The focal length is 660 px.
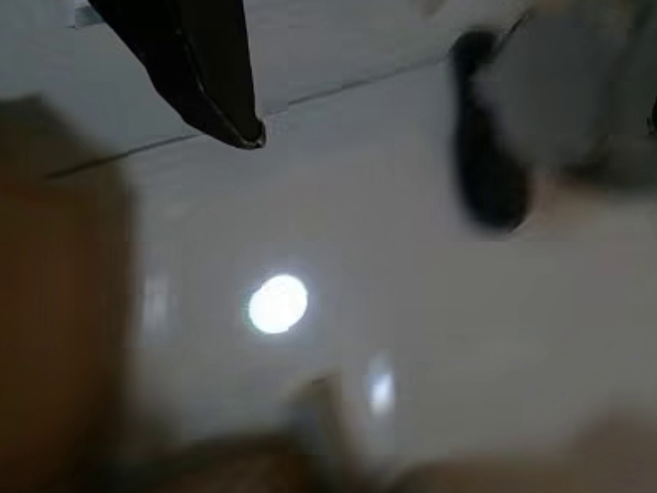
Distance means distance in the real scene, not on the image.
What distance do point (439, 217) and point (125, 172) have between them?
29.0cm

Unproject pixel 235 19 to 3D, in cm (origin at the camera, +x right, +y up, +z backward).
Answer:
(-1.3, 3.1, -9.1)

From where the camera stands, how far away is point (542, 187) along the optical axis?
0.607m

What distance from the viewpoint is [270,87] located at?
1.987ft

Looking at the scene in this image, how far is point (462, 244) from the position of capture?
0.608m

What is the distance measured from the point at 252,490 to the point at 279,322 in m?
0.162

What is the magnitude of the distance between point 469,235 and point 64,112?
386 mm

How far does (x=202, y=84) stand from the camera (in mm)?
87

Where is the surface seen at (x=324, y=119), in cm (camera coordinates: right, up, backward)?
(-0.3, 11.7, -60.6)

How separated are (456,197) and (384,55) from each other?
0.480ft

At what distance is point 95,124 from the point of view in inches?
24.35

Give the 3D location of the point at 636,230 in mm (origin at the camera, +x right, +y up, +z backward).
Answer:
(294, 15, -607)

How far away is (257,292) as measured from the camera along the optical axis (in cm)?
61.8

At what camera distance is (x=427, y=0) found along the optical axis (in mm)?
596

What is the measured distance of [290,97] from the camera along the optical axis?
60.7 centimetres

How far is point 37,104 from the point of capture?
0.620 m
